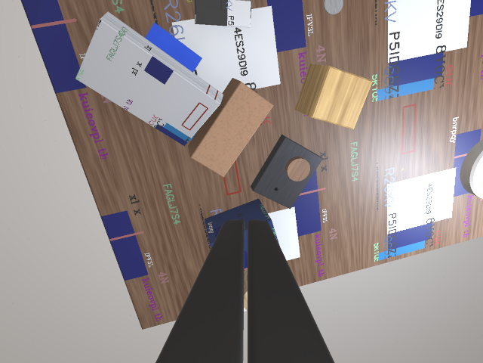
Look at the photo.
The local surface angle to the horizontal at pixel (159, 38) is 0 deg.
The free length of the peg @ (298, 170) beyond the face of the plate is 0.8 centimeters.
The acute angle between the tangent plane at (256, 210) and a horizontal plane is 90 deg.
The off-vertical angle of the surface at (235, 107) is 90 deg.
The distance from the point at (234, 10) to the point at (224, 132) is 12.4 centimeters.
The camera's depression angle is 66 deg.
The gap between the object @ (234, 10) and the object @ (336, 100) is 7.9 centimeters.
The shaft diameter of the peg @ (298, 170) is 2.9 centimeters.
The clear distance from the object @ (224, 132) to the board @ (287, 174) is 4.5 centimeters.
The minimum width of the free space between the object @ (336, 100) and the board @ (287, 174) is 3.2 centimeters.
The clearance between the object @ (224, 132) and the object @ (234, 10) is 5.1 centimeters.
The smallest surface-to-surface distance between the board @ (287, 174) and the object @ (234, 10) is 12.3 centimeters.
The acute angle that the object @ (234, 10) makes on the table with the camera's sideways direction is 3 deg.
